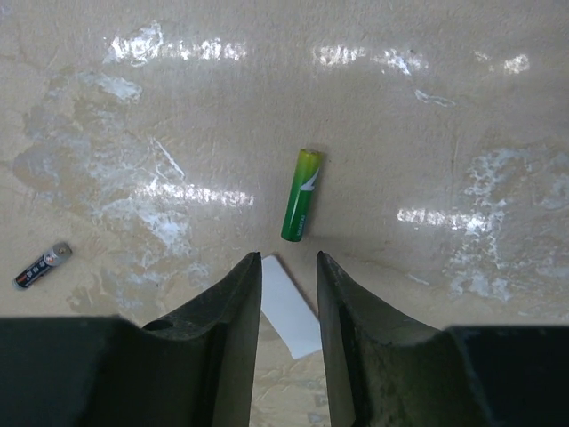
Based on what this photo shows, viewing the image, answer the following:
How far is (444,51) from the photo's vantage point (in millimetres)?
139

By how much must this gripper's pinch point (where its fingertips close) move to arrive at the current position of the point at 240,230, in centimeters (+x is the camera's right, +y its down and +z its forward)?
(-2.5, -1.2, 2.9)

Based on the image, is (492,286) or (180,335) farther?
(492,286)

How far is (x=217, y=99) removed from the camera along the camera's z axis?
6.25 inches

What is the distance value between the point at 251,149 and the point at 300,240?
4.9cm

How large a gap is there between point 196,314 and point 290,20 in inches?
4.85

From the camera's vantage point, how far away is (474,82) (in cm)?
14.1

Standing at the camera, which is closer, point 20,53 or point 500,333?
point 500,333

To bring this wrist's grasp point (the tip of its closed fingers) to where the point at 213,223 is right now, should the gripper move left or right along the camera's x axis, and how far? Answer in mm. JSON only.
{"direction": "left", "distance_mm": 38}

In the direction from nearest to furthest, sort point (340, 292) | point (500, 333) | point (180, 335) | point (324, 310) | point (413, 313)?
1. point (500, 333)
2. point (180, 335)
3. point (340, 292)
4. point (324, 310)
5. point (413, 313)

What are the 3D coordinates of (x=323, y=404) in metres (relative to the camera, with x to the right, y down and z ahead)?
(0.019, 0.111, 0.208)

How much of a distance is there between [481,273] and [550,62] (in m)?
0.09

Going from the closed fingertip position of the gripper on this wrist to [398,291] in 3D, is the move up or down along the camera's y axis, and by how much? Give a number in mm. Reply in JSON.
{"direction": "down", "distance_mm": 19}

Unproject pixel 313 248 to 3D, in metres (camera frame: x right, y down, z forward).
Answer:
(0.011, 0.015, 0.176)

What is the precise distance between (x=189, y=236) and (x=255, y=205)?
41mm

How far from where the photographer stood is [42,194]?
7.47 inches

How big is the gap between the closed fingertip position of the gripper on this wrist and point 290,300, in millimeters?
45

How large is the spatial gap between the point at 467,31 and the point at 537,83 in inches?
1.38

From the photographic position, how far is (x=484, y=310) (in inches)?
6.80

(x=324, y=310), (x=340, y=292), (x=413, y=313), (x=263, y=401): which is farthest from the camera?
(x=263, y=401)

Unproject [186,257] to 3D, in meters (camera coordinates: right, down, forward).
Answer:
(-0.057, 0.021, 0.189)

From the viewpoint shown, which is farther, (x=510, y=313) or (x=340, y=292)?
(x=510, y=313)

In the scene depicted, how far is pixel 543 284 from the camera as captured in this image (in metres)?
0.16

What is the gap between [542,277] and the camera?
16.3cm

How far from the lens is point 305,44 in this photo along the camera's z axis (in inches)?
5.74

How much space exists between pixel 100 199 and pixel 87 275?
0.05m

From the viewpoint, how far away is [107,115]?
169mm
